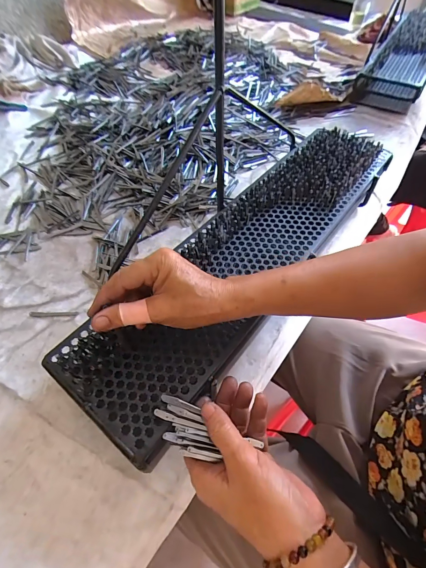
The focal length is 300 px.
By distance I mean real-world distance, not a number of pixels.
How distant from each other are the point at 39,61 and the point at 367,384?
3.702 ft

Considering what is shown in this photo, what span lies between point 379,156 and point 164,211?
0.383 m

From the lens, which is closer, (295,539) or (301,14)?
(295,539)

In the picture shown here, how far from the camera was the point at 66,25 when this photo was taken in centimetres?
95.8

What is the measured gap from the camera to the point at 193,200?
534 millimetres

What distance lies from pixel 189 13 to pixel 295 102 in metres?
0.778

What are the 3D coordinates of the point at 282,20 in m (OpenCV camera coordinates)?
(0.258, -0.976, 1.108)

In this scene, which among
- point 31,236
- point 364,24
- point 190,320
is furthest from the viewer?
point 364,24

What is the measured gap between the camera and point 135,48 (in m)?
0.965

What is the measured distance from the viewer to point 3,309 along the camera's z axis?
0.415 meters

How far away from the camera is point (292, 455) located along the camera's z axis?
37.5 cm

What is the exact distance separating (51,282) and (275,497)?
1.315ft

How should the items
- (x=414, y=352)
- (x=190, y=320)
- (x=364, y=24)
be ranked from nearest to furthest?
(x=190, y=320), (x=414, y=352), (x=364, y=24)

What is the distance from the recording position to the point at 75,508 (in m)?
0.283

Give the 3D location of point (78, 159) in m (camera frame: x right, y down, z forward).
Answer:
(-0.274, -0.254, 0.610)

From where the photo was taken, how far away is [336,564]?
18.7 centimetres

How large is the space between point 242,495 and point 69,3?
51.24 inches

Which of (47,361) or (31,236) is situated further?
(31,236)

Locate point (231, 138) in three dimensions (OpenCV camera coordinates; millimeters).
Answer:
(40, -314, 647)

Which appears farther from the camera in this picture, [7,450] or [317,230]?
[317,230]

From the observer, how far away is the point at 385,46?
0.827m

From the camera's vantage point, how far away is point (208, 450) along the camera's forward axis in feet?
0.805

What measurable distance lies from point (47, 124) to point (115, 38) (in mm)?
557
